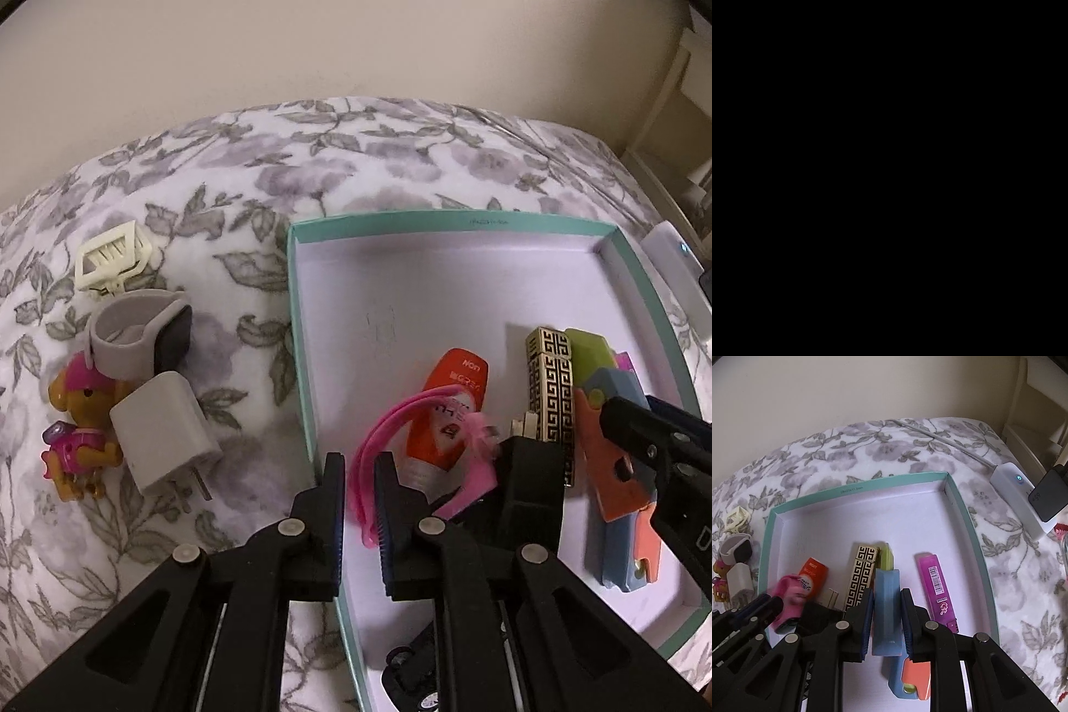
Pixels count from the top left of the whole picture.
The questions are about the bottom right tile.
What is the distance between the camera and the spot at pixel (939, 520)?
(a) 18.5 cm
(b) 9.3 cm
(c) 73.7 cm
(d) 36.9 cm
a
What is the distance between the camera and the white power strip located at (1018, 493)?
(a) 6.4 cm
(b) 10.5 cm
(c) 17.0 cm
c
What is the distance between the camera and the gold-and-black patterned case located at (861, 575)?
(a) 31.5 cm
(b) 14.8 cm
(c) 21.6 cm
b
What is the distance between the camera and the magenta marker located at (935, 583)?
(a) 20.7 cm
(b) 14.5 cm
b
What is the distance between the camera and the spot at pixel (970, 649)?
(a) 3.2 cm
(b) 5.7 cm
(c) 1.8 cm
b
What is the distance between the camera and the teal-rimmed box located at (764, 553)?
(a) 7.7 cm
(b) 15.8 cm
b
